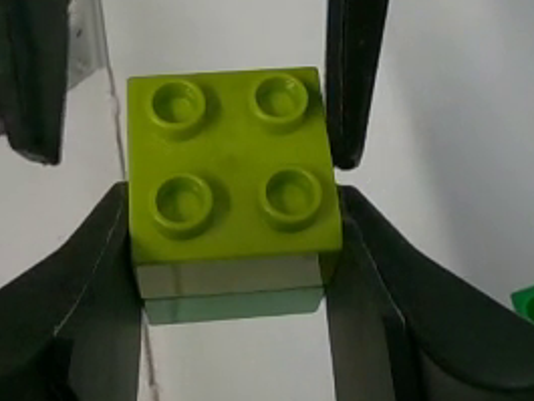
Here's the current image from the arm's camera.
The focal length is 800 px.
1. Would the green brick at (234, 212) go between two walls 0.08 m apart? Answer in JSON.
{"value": true}
